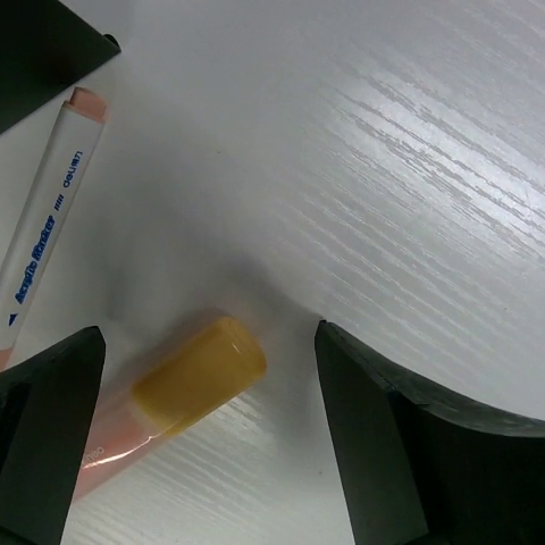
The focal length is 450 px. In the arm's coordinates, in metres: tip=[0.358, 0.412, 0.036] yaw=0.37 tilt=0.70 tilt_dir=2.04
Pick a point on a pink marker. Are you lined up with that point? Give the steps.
Pink marker: at (80, 122)
Spot straight below the gripper: (208, 333)
Error right in the picture ≈ -0.038 m
Error up in the picture ≈ 0.068 m
Picture right, in the arm's axes = (cos(yaw), sin(yaw)) = (cos(0.37), sin(0.37)) = (0.932, 0.362)
Picture up, in the arm's axes = (-sin(yaw), cos(yaw)) = (-0.362, 0.932)
Move = error right · picture right + error up · picture up = -0.038 · (0.932, 0.362) + 0.068 · (-0.362, 0.932) = (-0.060, 0.050) m
New position = tip + move = (0.358, 0.412) + (-0.060, 0.050) = (0.298, 0.462) m
Distance to move = √((-0.060)² + 0.050²) = 0.078 m
Lined up (within 0.02 m)? 0.078 ≥ 0.02, so no
